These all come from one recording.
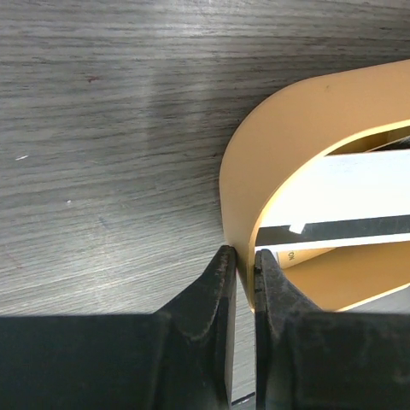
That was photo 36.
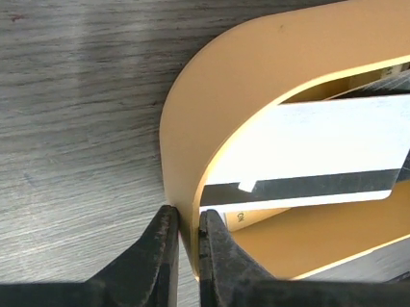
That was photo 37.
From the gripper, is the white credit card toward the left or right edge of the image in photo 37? Right.
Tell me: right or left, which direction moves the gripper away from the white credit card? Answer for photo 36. Left.
